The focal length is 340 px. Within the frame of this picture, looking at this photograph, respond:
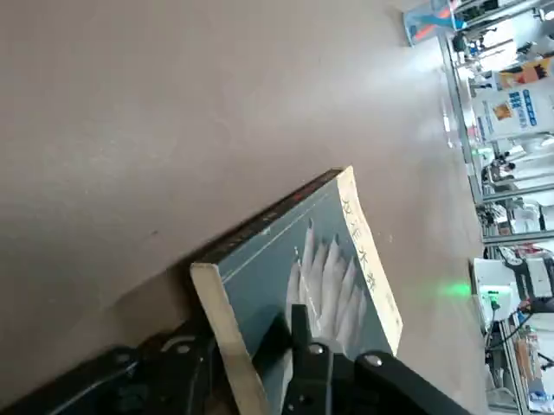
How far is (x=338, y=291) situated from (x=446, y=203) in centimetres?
76.2

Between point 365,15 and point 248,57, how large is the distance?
1.208 ft

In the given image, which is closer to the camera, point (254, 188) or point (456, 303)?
point (254, 188)

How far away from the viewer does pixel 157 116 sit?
0.151 metres

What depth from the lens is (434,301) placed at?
0.554 metres

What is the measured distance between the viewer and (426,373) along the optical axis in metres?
0.440

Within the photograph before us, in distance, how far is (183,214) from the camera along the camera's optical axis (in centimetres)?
15.4

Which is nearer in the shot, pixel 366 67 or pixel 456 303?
pixel 366 67

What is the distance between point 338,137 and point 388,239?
150mm

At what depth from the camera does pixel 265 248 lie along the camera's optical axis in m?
0.150

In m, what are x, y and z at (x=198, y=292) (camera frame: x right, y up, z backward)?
(-0.028, -0.029, -0.119)

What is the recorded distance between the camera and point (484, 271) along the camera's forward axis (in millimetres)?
1038

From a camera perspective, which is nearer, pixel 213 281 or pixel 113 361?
pixel 113 361

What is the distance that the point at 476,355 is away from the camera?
851 mm

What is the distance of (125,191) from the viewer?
0.434 feet

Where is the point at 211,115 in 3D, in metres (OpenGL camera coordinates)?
(-0.036, 0.052, -0.181)

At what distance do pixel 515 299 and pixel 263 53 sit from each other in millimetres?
1111

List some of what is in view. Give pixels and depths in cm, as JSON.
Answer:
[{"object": "book", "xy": [299, 272], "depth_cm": 17.4}]
